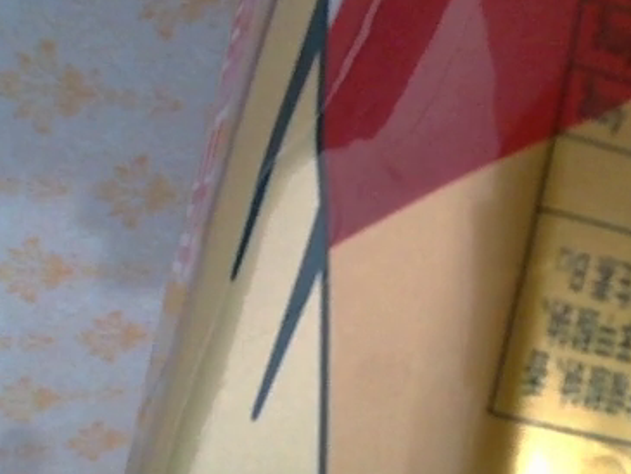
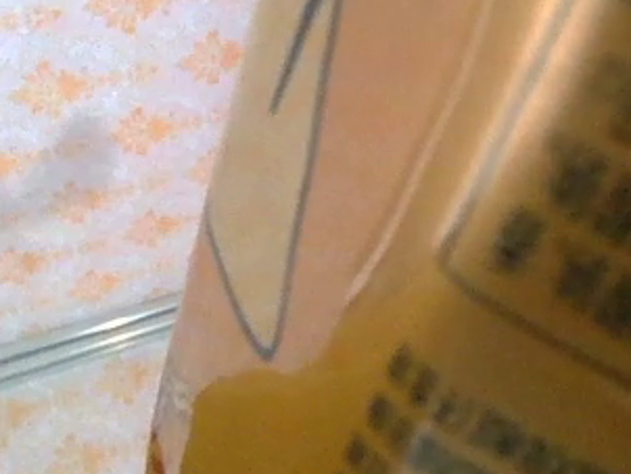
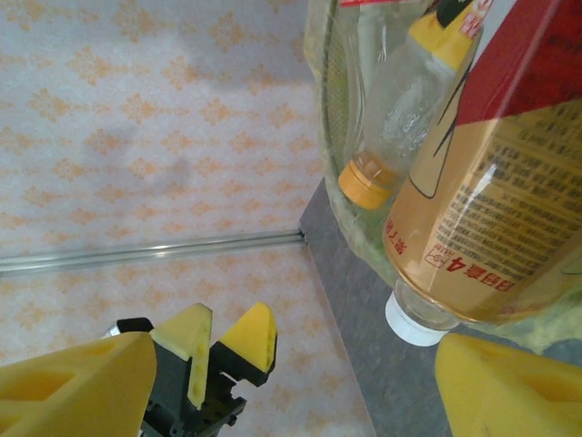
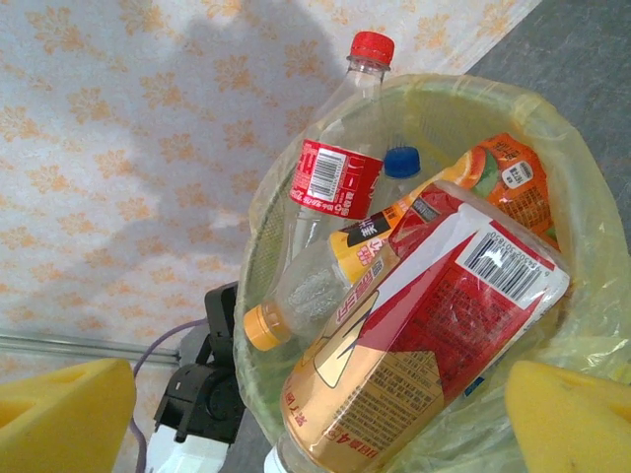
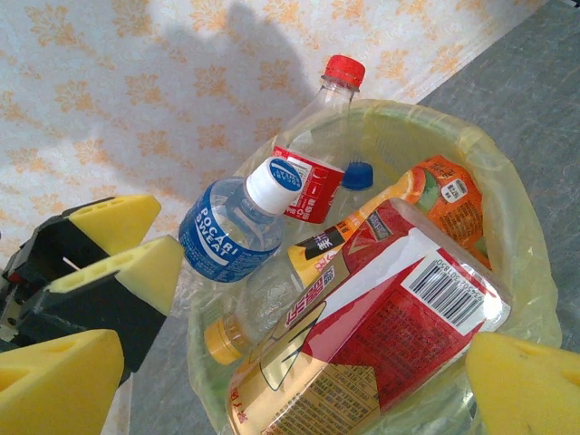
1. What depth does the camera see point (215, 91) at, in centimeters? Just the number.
52.6
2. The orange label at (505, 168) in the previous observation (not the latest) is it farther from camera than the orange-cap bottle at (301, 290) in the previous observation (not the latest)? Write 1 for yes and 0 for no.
0
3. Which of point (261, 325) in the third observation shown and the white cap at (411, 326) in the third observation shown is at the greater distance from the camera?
point (261, 325) in the third observation shown
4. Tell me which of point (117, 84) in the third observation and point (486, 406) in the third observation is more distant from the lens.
point (117, 84) in the third observation
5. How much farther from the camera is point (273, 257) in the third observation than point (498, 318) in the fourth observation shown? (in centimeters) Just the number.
85.6
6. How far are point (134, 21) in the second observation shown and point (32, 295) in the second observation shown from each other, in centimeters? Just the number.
34.5
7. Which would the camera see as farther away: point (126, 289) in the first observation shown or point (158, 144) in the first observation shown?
point (126, 289) in the first observation shown
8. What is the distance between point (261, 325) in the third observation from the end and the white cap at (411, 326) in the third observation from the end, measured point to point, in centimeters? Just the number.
20.6
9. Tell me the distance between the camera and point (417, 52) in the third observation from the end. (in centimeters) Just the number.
15.1
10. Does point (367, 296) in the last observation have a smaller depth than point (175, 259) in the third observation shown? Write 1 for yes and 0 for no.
1
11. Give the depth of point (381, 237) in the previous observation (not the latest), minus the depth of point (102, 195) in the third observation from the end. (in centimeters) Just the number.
-47.9
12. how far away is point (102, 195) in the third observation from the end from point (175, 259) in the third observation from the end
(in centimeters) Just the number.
27.4
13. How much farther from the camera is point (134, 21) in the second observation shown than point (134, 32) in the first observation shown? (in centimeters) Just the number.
17.1
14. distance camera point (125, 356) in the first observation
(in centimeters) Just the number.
58.2
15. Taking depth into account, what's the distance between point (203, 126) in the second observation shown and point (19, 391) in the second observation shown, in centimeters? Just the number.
36.2
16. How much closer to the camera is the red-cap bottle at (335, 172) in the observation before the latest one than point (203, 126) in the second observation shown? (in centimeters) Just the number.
44.1
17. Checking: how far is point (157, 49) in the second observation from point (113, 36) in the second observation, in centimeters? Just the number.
3.6
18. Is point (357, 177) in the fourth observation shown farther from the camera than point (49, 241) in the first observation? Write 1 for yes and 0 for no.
0
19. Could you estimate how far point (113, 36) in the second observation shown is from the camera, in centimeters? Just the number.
58.8
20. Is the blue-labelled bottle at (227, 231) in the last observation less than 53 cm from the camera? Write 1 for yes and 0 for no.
1
